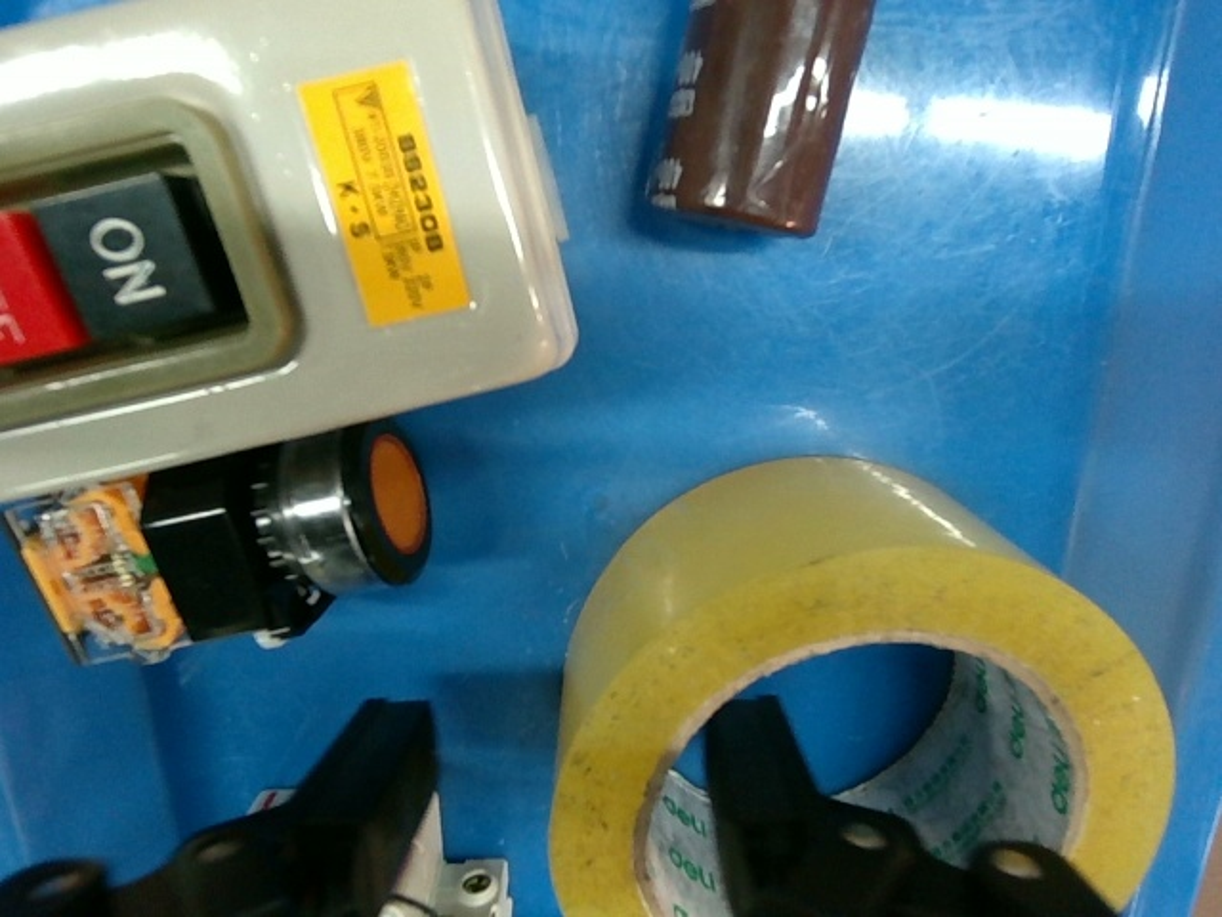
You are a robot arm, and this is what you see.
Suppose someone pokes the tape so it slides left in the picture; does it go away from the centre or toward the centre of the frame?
Toward the centre
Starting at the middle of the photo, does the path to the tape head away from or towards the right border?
Towards
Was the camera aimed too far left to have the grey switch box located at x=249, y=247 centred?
No
